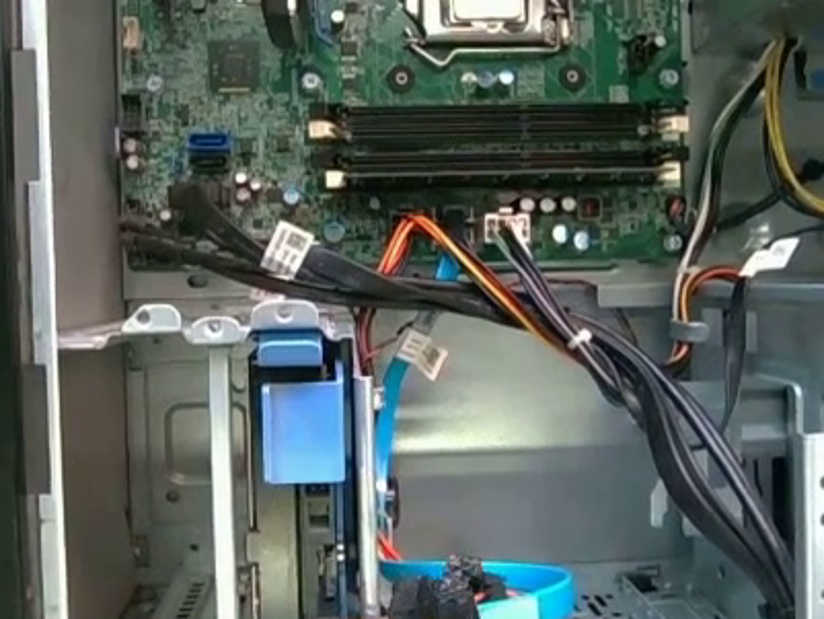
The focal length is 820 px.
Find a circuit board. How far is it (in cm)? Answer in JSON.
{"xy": [409, 97], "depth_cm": 35.3}
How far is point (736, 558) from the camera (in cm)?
25.3
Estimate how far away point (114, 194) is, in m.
0.337
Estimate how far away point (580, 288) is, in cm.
37.1
